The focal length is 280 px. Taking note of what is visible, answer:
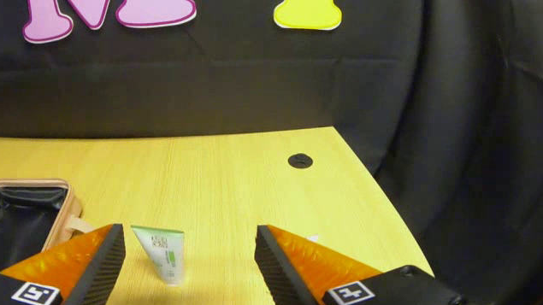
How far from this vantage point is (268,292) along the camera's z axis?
348 mm

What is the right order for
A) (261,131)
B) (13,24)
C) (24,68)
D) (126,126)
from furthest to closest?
(261,131) → (126,126) → (24,68) → (13,24)

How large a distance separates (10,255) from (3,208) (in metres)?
0.14

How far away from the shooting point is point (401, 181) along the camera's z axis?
817mm

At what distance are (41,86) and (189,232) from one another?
1.612 ft

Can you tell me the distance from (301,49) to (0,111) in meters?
0.79

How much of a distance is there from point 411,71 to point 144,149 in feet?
2.52

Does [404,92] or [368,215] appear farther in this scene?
[404,92]

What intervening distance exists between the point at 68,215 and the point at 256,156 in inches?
16.15

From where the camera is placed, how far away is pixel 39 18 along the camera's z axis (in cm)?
32.0

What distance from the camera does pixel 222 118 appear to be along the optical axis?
0.64 metres

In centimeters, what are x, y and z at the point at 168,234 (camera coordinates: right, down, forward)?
(-9.9, 10.0, 26.0)

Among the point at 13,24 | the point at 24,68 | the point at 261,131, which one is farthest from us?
the point at 261,131

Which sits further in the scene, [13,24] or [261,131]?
[261,131]

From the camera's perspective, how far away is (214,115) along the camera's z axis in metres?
0.62

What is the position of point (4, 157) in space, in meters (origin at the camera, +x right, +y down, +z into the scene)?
(-0.695, 0.054, 0.480)

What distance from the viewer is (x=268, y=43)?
1.723ft

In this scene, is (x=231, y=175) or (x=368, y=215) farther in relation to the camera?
(x=231, y=175)

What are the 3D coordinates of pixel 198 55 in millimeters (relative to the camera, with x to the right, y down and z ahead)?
(-138, -218, 501)

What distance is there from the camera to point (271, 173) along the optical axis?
580mm

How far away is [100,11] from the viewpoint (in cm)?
36.4

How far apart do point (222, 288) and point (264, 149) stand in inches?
15.09

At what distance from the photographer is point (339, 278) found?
0.10m
